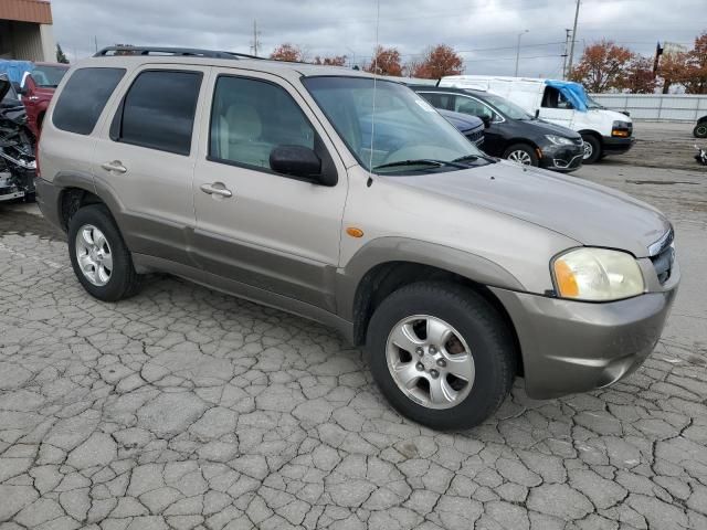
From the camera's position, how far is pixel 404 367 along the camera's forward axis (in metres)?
3.04

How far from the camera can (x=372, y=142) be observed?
3.39 meters

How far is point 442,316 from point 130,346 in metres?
2.21

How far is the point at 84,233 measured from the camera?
4.53 m

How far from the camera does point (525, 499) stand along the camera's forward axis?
257 cm

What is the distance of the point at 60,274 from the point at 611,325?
4.67 m

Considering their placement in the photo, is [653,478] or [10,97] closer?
[653,478]

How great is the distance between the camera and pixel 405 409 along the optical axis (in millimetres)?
3082

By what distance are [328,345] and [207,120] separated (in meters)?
1.66

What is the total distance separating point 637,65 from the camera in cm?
5516

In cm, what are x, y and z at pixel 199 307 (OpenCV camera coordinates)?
(-120, 33, 462)

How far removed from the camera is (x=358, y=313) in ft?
10.5

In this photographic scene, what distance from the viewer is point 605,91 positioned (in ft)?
188

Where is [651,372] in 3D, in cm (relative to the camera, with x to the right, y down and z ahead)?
(189, 68, 377)

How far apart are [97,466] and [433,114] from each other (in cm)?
300

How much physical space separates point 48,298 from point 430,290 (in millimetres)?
3372

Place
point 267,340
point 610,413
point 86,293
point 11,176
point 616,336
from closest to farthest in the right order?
point 616,336, point 610,413, point 267,340, point 86,293, point 11,176

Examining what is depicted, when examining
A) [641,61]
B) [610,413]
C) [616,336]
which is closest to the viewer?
[616,336]

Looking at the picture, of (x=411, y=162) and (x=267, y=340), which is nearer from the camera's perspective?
(x=411, y=162)

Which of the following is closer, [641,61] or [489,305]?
[489,305]

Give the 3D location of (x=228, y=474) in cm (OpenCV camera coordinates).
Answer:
(-56, 94, 267)

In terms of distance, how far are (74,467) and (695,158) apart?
17.4 meters

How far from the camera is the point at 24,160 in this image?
764cm
